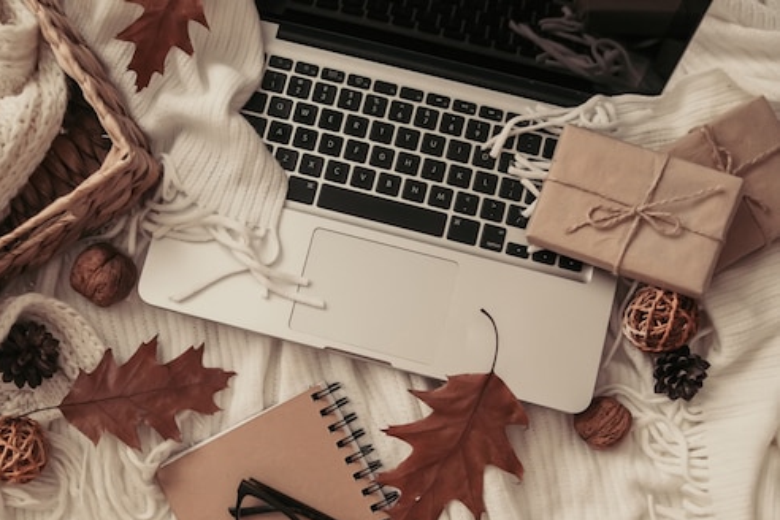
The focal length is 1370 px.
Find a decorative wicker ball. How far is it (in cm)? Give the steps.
Position in the image: (660, 319)
Endpoints: (622, 321), (699, 317)
Size in the image = sqrt((699 - 622)**2 + (321 - 317)**2) = 77 px
True size ~ 5.3 cm
Depth = focal length * true size / size in the image = 1370 * 5.3 / 77 = 94.3 cm
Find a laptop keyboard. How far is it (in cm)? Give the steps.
Position in the image: (398, 157)
Endpoints: (256, 94), (582, 265)
Size in the image = sqrt((582 - 256)**2 + (265 - 94)**2) = 368 px
True size ~ 26.0 cm
Depth = focal length * true size / size in the image = 1370 * 26.0 / 368 = 96.8 cm
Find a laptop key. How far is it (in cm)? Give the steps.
Position in the image: (382, 210)
Endpoints: (319, 194), (444, 225)
Size in the image = sqrt((444 - 319)**2 + (225 - 194)**2) = 129 px
True size ~ 9.1 cm
Depth = focal length * true size / size in the image = 1370 * 9.1 / 129 = 96.6 cm
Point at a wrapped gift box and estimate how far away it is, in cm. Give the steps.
Position in the image: (634, 211)
Endpoints: (542, 184), (723, 237)
Size in the image = sqrt((723 - 542)**2 + (237 - 184)**2) = 189 px
True size ~ 12.7 cm
Depth = focal length * true size / size in the image = 1370 * 12.7 / 189 = 92.1 cm
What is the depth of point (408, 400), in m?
0.980
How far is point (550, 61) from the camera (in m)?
0.941
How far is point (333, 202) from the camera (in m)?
0.966
